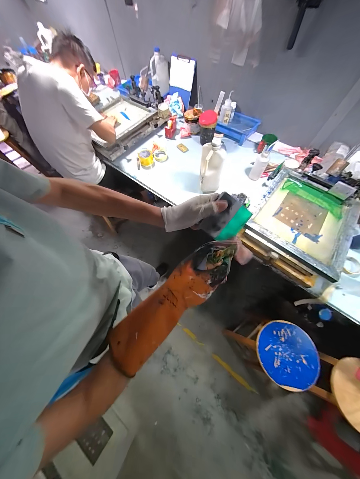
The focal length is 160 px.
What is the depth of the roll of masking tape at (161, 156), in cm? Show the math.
Endpoints: (153, 156), (168, 156)
Real size ≈ 10.6 cm
Apparent size = 168 − 153 = 15 px
Depth = focal length × real size / apparent size = 160 × 10.6 / 15 = 113.1 cm
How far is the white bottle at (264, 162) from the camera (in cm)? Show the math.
Endpoints: (276, 139), (255, 180)
Real size ≈ 26.8 cm
Apparent size = √((276 − 255)² + (180 − 139)²) = 46 px
Depth = focal length × real size / apparent size = 160 × 26.8 / 46 = 93.2 cm
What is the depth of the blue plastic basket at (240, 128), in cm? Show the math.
Endpoints: (218, 118), (250, 136)
Real size ≈ 26.8 cm
Apparent size = √((250 − 218)² + (136 − 118)²) = 37 px
Depth = focal length × real size / apparent size = 160 × 26.8 / 37 = 115.9 cm
